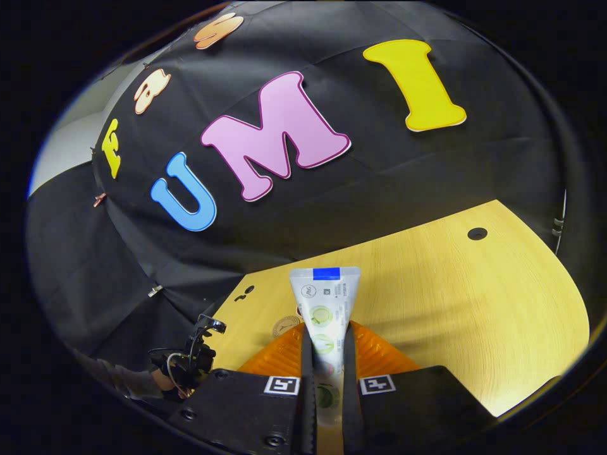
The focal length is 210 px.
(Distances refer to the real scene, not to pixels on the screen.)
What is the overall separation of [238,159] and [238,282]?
2.407 ft

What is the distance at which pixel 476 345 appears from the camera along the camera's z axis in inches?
6.76

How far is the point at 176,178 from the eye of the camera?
0.627 meters

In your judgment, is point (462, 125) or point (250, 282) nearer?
point (462, 125)

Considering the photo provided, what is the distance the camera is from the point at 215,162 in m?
0.564

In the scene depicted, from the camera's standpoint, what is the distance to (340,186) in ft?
1.757

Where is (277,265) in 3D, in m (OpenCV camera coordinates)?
(-0.116, 0.188, 0.870)

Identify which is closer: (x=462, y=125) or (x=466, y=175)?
(x=462, y=125)

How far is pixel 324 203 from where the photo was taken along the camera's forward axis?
58.5cm

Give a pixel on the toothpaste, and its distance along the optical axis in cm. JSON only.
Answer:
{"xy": [325, 303], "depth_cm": 11.1}

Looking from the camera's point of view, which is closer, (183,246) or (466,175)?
(466,175)

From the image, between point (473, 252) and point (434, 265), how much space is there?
0.103 metres

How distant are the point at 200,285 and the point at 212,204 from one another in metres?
0.593

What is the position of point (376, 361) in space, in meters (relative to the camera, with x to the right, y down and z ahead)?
(0.035, 0.076, 0.077)

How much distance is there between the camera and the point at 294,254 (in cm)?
77.1

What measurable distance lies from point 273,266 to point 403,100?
2.748 ft

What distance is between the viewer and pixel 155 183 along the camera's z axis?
660 millimetres

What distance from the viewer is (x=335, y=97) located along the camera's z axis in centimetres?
39.3
